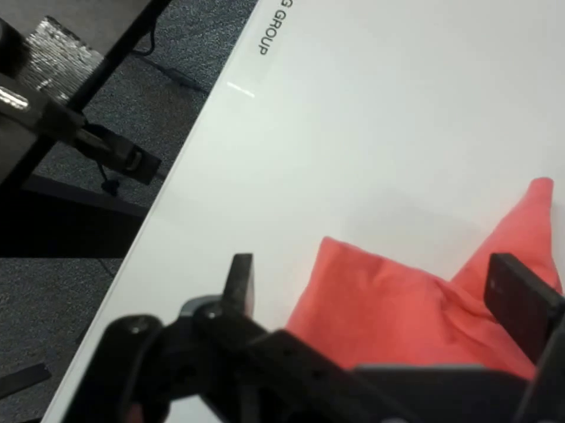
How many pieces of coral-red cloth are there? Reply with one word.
One
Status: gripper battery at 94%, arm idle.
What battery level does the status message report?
94%
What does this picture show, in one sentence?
A black gripper is held over a bright coral-red cloth lying on a white tabletop, with dark carpet and black equipment off to the side.
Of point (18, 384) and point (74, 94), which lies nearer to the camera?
point (74, 94)
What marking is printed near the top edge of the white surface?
Black lettering that includes "GROUP"
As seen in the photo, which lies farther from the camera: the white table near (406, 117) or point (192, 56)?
point (192, 56)
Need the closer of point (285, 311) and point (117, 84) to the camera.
point (285, 311)
